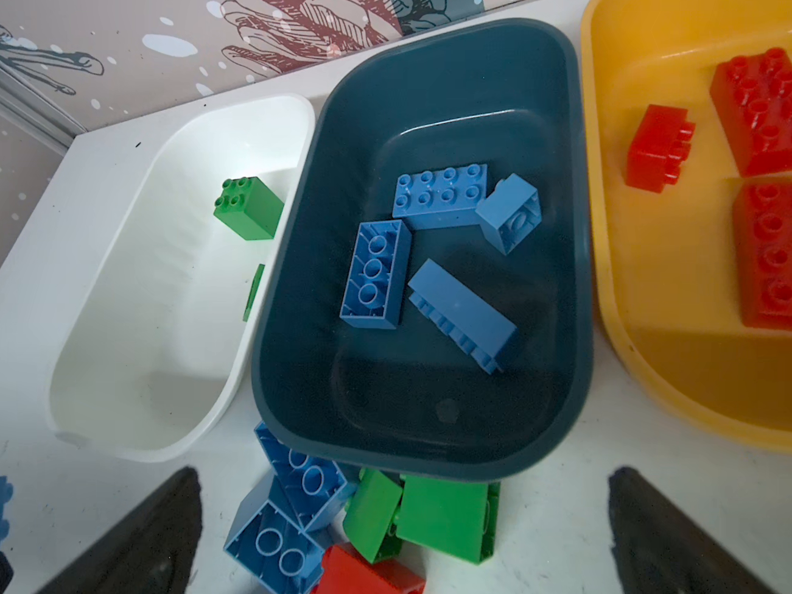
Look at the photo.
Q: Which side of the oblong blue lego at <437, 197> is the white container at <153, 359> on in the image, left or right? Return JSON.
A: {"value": "left"}
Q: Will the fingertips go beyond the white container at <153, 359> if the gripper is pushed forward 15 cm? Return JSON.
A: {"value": false}
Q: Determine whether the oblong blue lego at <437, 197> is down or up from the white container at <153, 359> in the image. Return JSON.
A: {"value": "up"}
